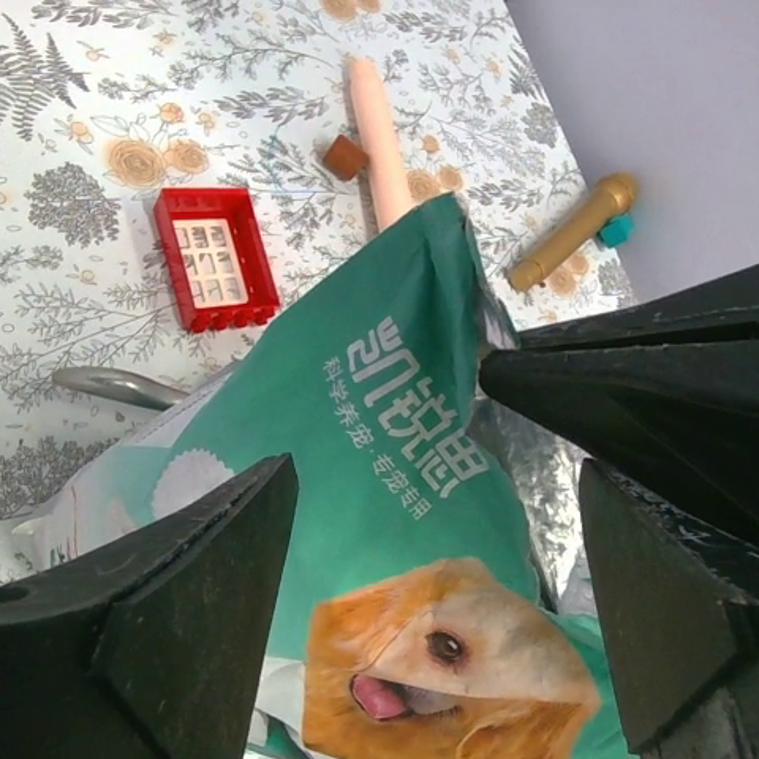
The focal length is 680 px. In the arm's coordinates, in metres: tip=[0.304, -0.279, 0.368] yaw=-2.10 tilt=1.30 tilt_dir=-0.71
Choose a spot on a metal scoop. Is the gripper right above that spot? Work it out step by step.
Metal scoop: at (120, 385)
Spot straight below the gripper: (123, 586)
Gap right in the image ≈ -0.029 m
Gap up in the image ≈ 0.113 m
Image right, in the arm's axes = (cos(yaw), sin(yaw)) = (cos(-2.10), sin(-2.10)) = (-0.505, -0.863)
Image up, in the arm's axes = (-sin(yaw), cos(yaw)) = (0.863, -0.505)
Move = gap right × image right + gap up × image up = -0.029 × (-0.505, -0.863) + 0.113 × (0.863, -0.505) = (0.112, -0.032) m
New position = tip + move = (0.304, -0.279) + (0.112, -0.032) = (0.416, -0.311) m
Distance to move = √(0.112² + (-0.032)²) = 0.116 m
Lined up (within 0.02 m)? 0.116 ≥ 0.02, so no
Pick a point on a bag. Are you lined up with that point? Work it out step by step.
Bag: at (389, 426)
Spot straight below the gripper: (123, 586)
Gap right in the image ≈ 0.009 m
Gap up in the image ≈ 0.022 m
Image right, in the arm's axes = (cos(yaw), sin(yaw)) = (cos(-2.10), sin(-2.10)) = (-0.505, -0.863)
Image up, in the arm's axes = (-sin(yaw), cos(yaw)) = (0.863, -0.505)
Move = gap right × image right + gap up × image up = 0.009 × (-0.505, -0.863) + 0.022 × (0.863, -0.505) = (0.014, -0.019) m
New position = tip + move = (0.304, -0.279) + (0.014, -0.019) = (0.318, -0.298) m
Distance to move = √(0.014² + (-0.019)²) = 0.024 m
Lined up (within 0.02 m)? 0.024 ≥ 0.02, so no
